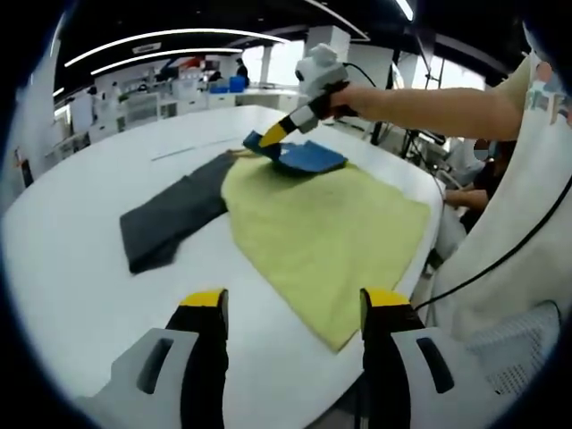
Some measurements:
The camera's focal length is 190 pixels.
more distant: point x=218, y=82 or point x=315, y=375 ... Point x=218, y=82
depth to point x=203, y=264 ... 0.198 meters
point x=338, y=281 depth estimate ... 0.202 meters
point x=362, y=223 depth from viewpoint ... 0.286 meters
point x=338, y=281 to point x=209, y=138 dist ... 0.531 meters
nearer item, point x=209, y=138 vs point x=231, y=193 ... Point x=231, y=193
